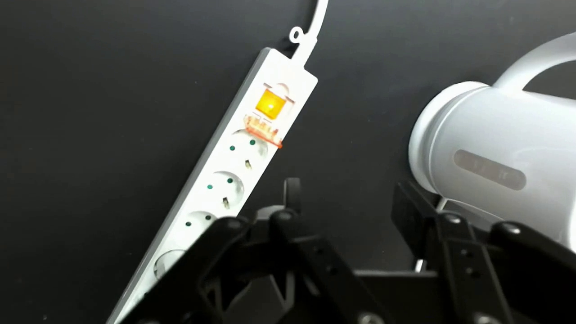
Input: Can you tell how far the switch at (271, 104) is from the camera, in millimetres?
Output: 277 millimetres
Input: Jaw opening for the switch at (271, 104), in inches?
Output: 0.8 inches
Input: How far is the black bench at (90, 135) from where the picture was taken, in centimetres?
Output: 28.1 centimetres
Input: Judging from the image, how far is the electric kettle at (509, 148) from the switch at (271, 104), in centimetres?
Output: 19.8 centimetres
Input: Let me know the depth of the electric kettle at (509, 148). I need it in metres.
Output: 0.268 metres
